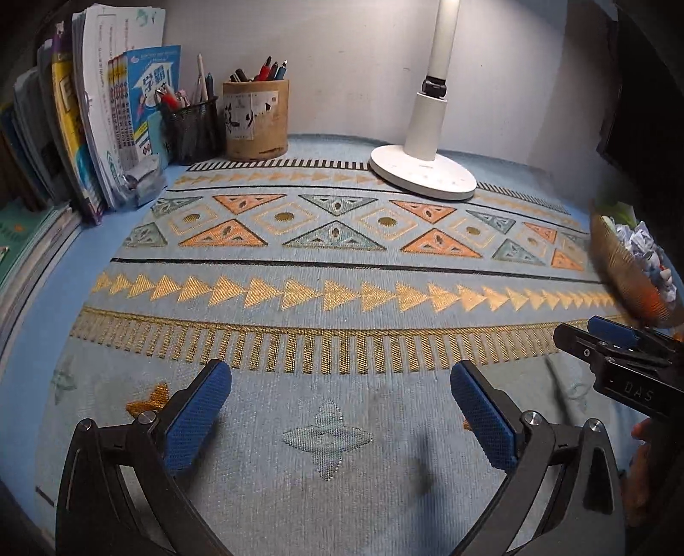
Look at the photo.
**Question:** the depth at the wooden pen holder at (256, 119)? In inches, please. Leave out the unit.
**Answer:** 11.3

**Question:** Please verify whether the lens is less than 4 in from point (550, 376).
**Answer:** No.

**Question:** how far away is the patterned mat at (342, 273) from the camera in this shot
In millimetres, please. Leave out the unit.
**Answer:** 197

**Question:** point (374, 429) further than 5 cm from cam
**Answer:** Yes.

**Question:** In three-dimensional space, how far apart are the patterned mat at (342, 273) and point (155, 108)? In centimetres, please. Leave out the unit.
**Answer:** 37.4

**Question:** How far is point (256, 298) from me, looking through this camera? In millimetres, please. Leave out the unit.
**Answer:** 175

